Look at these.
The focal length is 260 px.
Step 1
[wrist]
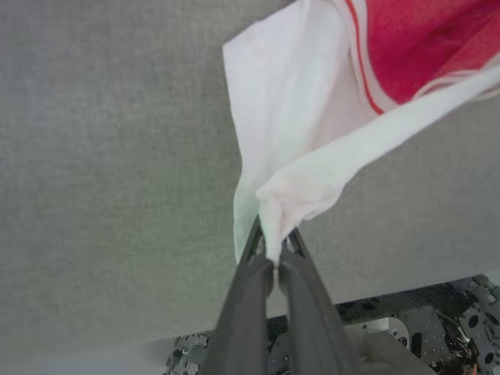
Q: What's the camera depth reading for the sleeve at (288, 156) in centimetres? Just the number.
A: 12.4
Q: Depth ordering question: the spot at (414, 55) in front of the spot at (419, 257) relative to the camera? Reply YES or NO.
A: YES.
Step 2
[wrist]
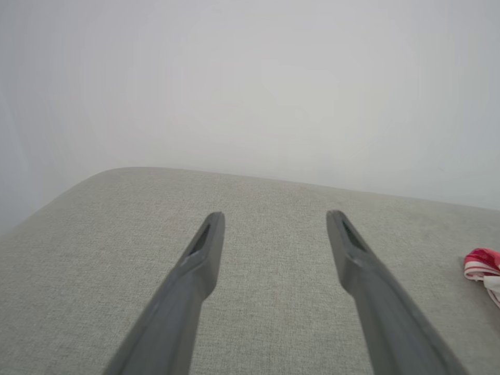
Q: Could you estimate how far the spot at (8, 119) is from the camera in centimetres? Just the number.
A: 56.6
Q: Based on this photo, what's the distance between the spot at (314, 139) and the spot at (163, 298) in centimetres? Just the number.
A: 52.9
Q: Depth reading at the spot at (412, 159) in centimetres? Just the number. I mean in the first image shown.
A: 14.4
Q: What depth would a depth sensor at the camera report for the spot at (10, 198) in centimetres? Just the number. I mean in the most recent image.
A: 62.5
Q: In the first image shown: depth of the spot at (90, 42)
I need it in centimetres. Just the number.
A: 12.3
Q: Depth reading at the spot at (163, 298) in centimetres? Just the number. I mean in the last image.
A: 6.9
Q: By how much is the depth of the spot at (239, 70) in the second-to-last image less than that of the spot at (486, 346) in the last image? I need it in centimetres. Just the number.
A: 7.2
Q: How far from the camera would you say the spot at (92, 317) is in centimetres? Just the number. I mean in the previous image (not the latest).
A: 15.8
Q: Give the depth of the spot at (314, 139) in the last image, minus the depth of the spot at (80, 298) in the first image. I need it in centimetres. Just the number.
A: 39.8
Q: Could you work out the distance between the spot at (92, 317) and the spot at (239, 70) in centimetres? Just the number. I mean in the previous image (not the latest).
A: 16.1
